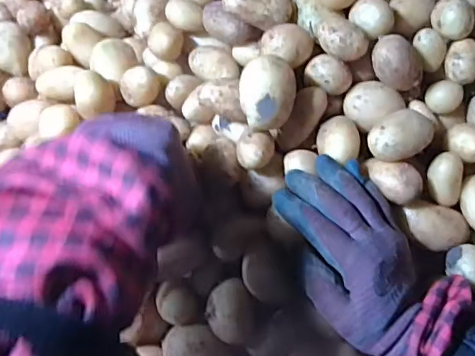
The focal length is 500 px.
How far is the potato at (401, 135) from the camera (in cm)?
44.3
